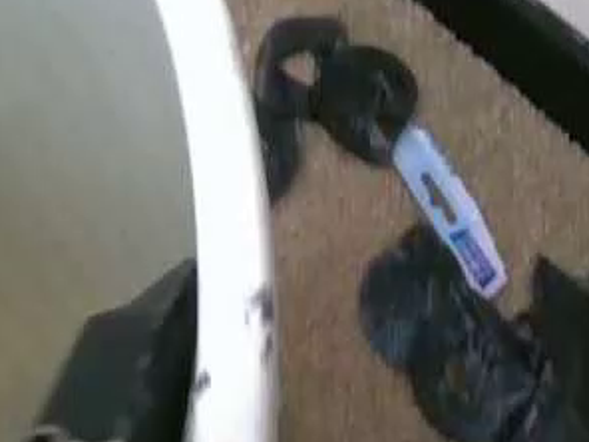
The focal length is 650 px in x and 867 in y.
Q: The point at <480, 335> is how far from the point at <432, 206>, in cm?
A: Just about 6.6cm.
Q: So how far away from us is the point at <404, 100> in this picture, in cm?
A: The camera is 41.3cm from the point at <404, 100>.
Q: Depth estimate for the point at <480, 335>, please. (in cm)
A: Approximately 35.7cm.
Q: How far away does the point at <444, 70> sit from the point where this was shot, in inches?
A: It's about 16.4in away.
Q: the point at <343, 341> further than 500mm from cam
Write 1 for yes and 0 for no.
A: 0
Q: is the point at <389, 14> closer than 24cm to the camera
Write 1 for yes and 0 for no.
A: 0
